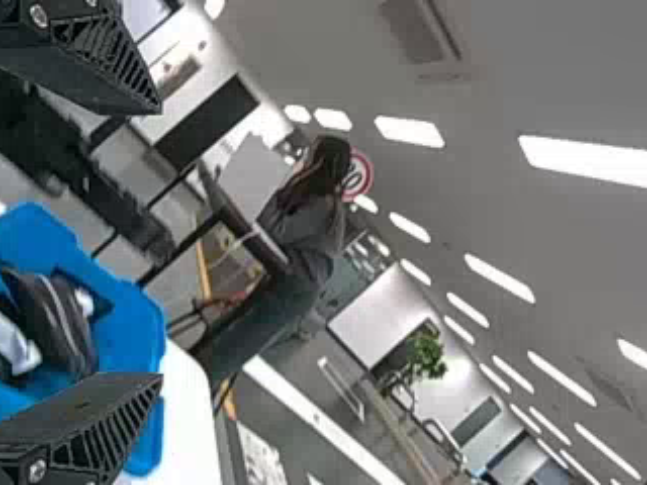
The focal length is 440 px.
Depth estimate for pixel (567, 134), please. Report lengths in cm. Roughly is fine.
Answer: about 265 cm
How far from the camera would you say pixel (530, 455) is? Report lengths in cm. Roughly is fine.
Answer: about 700 cm
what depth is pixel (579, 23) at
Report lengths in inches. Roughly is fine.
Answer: about 81 in
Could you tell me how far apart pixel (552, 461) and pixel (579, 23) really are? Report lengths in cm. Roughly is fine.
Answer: about 719 cm
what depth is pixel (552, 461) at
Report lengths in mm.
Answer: about 7016 mm
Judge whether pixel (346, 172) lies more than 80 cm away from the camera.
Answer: yep
